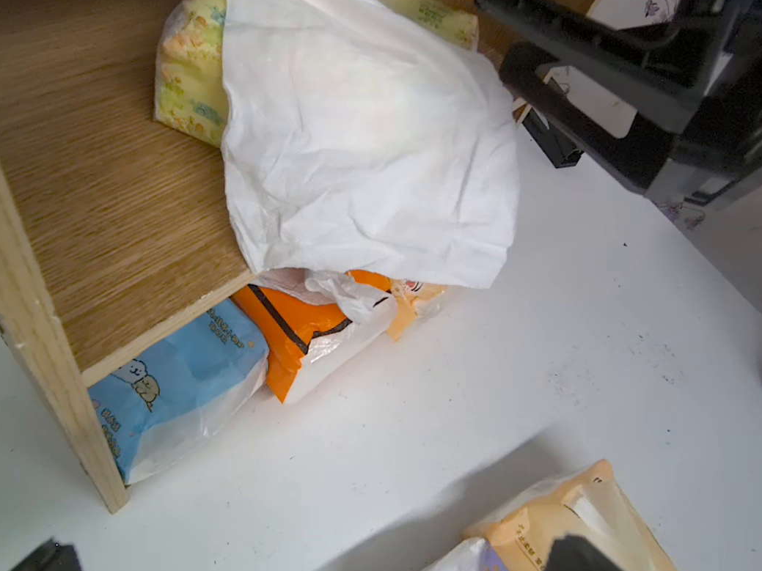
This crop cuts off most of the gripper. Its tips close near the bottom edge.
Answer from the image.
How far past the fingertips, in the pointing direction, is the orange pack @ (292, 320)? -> About 6.9 in.
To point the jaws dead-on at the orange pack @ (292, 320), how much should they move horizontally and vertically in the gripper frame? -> 0.5 in to the left, 2.2 in down.
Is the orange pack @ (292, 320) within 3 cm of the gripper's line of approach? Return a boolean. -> False
